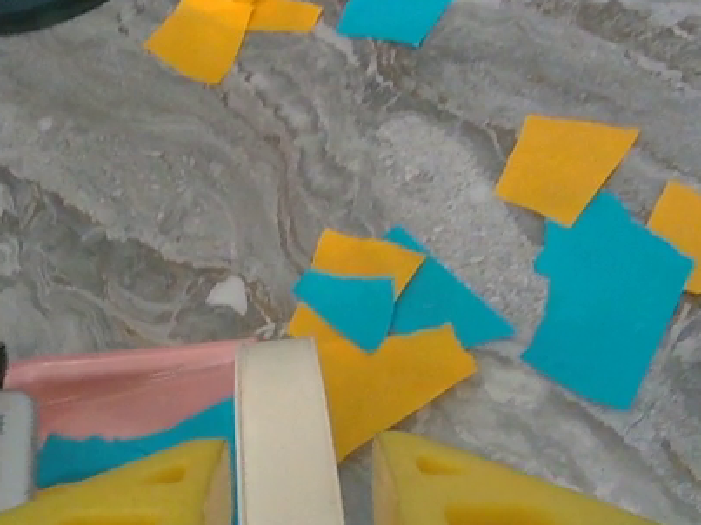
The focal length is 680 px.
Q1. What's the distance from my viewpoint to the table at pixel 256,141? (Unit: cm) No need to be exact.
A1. 36 centimetres

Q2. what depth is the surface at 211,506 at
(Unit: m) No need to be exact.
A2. 0.08 metres

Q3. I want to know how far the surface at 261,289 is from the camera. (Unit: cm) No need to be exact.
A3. 32 centimetres

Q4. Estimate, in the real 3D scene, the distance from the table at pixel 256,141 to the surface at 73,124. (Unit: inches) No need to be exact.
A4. 5 inches

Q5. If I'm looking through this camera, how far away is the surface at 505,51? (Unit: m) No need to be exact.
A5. 0.36 metres

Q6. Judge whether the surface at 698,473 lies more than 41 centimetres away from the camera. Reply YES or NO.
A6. NO

